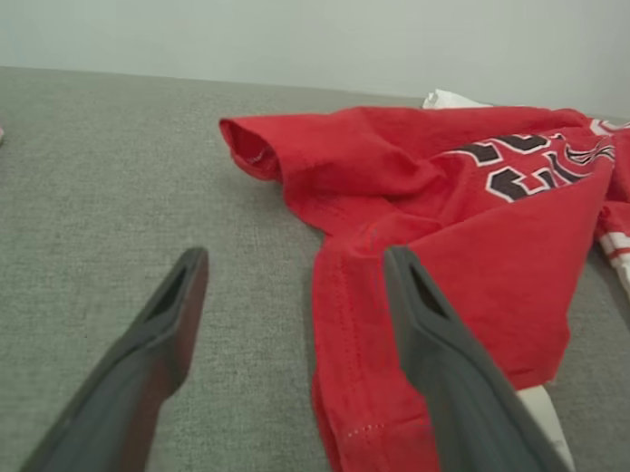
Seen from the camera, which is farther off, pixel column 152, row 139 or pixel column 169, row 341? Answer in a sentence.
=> For pixel column 152, row 139 versus pixel column 169, row 341, the deeper object is pixel column 152, row 139.
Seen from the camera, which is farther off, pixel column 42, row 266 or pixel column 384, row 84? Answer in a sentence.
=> For pixel column 42, row 266 versus pixel column 384, row 84, the deeper object is pixel column 384, row 84.
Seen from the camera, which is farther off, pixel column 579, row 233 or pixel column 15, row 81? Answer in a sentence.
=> For pixel column 579, row 233 versus pixel column 15, row 81, the deeper object is pixel column 15, row 81.
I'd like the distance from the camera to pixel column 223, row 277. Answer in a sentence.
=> In camera coordinates, pixel column 223, row 277 has a depth of 207mm.
